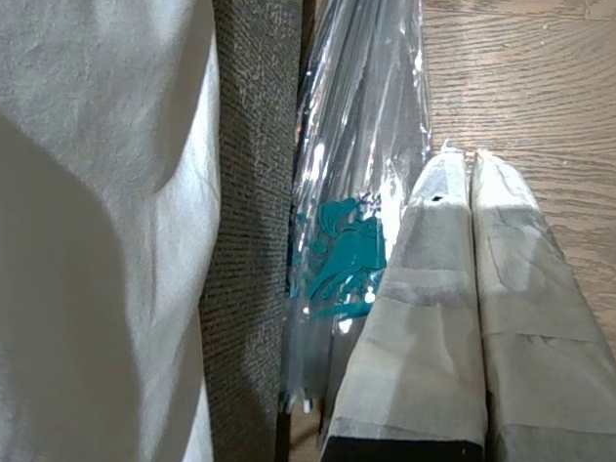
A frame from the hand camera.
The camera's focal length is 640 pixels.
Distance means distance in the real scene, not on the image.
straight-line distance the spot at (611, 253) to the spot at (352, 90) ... 29.5 cm
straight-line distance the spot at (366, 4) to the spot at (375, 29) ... 2.8 cm
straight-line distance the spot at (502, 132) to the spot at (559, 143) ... 5.7 cm
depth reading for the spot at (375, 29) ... 59.5 cm
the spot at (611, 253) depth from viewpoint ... 57.6 cm
